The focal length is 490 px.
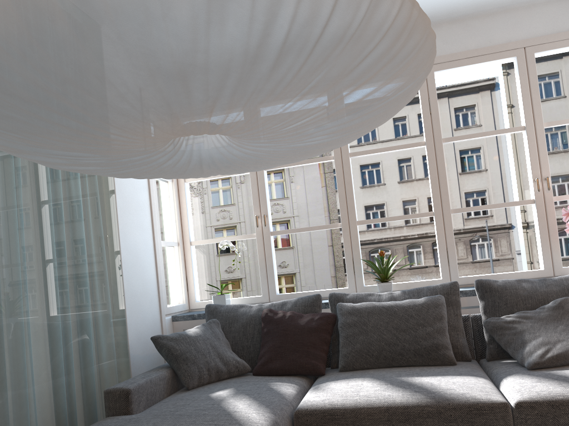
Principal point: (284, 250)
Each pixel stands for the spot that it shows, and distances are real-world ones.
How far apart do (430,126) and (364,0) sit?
9.25 feet

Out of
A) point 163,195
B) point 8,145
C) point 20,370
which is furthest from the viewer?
point 163,195

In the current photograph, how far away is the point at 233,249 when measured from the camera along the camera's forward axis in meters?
3.83

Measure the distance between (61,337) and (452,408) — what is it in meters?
1.93

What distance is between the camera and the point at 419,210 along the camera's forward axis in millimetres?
56519

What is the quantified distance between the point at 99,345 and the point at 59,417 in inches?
18.9

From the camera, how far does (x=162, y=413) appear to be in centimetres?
233

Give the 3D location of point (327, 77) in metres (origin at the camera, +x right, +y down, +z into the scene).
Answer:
(0.10, -0.41, 1.15)

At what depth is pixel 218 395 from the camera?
2571 millimetres

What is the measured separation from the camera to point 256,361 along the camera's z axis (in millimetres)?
3116

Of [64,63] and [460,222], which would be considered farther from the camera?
[460,222]

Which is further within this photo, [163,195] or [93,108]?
[163,195]

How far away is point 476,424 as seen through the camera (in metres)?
2.10

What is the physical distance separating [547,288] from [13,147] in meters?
2.78

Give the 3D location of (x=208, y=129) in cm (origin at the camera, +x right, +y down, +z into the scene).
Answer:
(-21, -33, 133)

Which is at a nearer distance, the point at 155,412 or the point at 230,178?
the point at 155,412

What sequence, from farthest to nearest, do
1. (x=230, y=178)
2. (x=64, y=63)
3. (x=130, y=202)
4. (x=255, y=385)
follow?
(x=230, y=178), (x=130, y=202), (x=255, y=385), (x=64, y=63)

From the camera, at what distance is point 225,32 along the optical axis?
96cm

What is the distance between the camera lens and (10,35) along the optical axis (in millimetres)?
937

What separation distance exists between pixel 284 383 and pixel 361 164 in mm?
58423

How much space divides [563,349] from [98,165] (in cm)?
230

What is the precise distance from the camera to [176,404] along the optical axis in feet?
8.13

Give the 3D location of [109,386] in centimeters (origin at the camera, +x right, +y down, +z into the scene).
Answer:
(-102, 80, 288)
